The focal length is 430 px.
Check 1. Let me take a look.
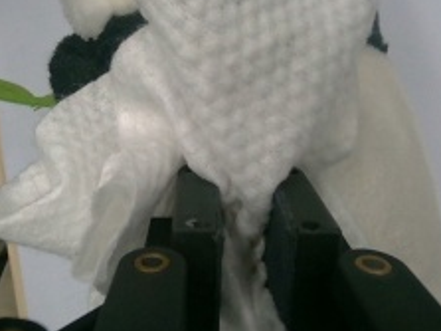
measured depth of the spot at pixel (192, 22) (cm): 8.1
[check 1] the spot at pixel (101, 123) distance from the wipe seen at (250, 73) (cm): 3.4
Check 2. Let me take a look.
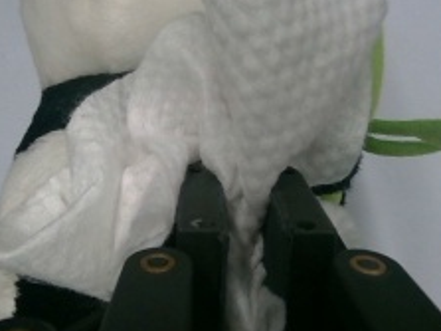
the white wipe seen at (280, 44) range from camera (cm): 8.0
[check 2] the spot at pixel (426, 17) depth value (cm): 27.4
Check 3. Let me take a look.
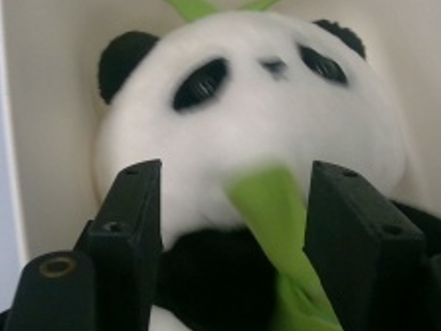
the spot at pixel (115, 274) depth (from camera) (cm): 7.3
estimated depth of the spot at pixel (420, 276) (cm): 7.3
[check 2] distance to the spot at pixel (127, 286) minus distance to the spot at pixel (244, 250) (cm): -3.1
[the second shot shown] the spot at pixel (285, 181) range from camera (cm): 9.5
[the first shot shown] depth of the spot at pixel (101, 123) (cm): 9.3
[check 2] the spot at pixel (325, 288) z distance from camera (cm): 7.5
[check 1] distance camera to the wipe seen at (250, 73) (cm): 8.5
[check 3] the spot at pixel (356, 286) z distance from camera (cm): 7.9
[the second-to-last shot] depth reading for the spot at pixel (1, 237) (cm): 9.2
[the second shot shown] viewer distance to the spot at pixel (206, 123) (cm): 9.5
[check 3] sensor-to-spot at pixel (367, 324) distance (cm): 7.6
